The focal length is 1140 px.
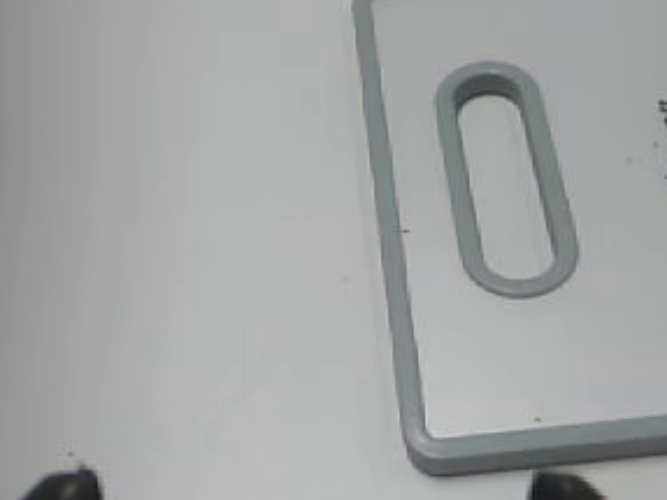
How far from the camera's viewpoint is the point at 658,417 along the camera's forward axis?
0.351 metres

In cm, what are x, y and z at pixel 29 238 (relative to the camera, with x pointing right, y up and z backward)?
(-11.5, 0.4, -42.7)

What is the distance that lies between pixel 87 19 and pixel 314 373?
0.211 metres

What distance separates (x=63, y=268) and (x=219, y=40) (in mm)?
126

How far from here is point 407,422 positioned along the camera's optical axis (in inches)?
14.15

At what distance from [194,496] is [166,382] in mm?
44

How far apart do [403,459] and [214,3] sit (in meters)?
0.233

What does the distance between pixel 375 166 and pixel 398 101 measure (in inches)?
1.23

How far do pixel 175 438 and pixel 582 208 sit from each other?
0.160 meters

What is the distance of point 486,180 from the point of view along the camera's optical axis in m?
0.414

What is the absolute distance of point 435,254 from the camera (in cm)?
39.6

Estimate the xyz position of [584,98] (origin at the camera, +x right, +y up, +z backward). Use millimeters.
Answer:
(93, 56, -430)

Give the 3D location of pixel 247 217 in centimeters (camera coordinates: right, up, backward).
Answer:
(-3.2, 1.2, -42.3)

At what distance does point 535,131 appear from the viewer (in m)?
0.423

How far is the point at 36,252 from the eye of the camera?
42.3cm

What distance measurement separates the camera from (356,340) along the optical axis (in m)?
0.386

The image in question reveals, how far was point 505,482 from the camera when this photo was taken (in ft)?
1.151

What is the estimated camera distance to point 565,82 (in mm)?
435
